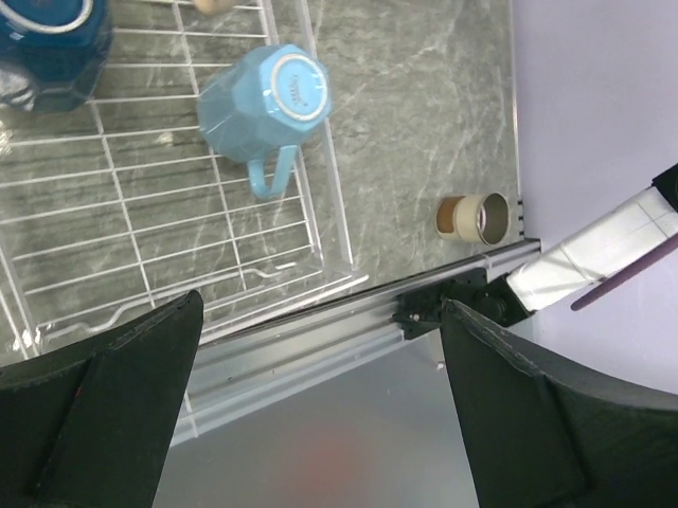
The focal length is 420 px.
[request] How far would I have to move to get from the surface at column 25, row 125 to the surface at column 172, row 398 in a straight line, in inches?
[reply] 12.8 inches
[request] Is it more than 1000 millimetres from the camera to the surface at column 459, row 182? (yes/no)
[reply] no
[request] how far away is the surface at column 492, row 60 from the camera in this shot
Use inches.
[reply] 27.0 inches
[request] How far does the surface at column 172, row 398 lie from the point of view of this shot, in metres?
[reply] 0.124 metres
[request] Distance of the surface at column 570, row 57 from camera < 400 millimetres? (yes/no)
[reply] no
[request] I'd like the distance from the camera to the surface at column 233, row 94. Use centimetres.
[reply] 30.6 centimetres
